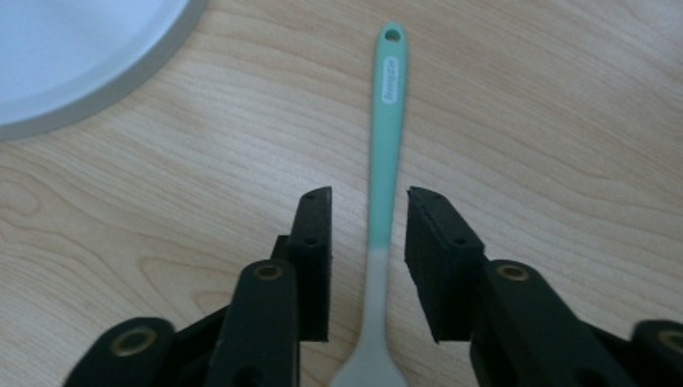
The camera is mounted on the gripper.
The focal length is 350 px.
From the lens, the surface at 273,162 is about 160 mm away.
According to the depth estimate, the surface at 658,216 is 155 mm from the camera.
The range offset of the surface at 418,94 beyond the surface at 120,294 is 22 mm.
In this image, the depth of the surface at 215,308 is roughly 145 mm.
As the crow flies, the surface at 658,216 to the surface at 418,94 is 120 mm.
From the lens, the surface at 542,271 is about 149 mm away.
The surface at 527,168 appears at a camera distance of 160 mm.
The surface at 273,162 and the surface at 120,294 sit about 85 mm from each other.
